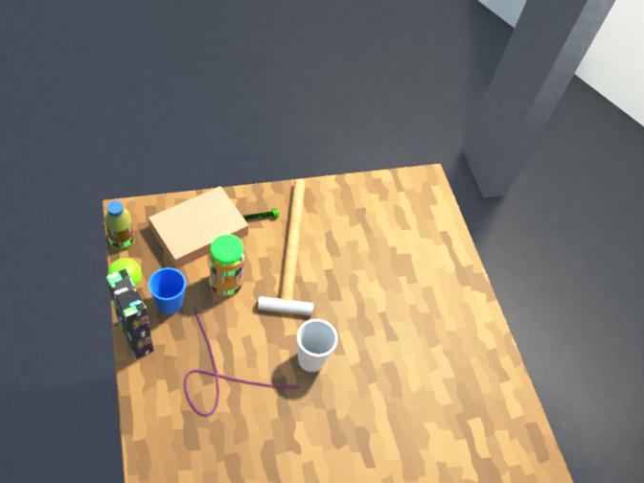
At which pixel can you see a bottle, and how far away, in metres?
(119,227), 1.367 metres

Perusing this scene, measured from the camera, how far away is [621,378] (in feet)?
7.811

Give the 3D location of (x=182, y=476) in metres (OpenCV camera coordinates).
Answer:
(-0.245, 0.413, 1.200)

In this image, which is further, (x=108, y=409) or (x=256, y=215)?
(x=108, y=409)

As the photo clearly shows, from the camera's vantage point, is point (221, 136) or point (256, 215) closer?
point (256, 215)

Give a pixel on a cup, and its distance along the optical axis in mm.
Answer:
(315, 342), 1348 mm

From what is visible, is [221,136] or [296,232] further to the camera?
[221,136]

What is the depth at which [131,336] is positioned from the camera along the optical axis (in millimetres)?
1230

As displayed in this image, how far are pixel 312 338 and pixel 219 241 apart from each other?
0.859 feet

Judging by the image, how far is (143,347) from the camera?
1.286 meters

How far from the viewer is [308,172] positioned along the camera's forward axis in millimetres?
2714

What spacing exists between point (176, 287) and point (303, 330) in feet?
0.913

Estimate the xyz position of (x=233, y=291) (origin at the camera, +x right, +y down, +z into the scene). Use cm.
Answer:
(-18.1, 10.2, 139.5)

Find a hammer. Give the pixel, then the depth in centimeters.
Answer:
[290, 263], 144.3 centimeters

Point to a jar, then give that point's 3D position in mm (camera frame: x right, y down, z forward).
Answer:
(226, 264), at (-182, 45, 1308)

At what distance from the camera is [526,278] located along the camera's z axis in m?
2.563

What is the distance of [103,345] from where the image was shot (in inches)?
86.96

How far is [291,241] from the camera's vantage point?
147.3cm

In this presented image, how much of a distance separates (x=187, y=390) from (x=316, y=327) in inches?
10.64

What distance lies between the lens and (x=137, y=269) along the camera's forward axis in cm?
136.3

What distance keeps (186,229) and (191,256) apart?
0.196ft
